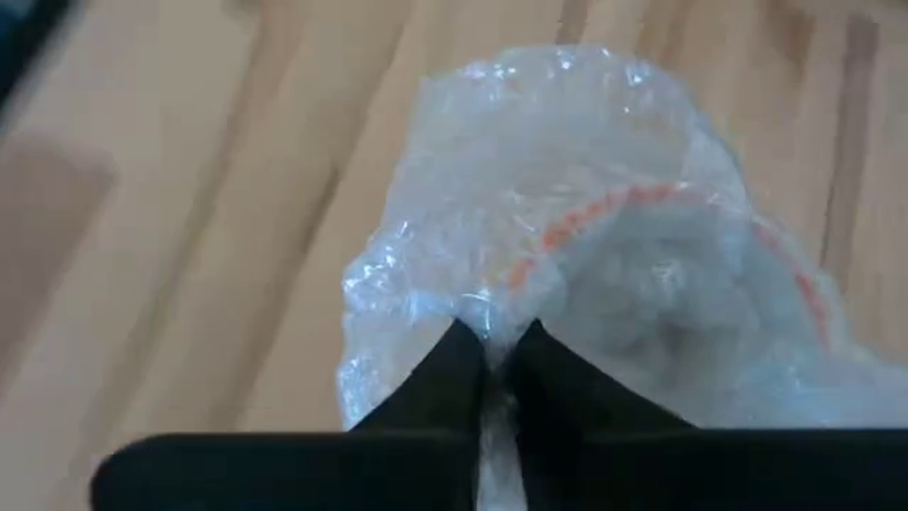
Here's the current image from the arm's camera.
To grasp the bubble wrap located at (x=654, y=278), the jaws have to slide right.
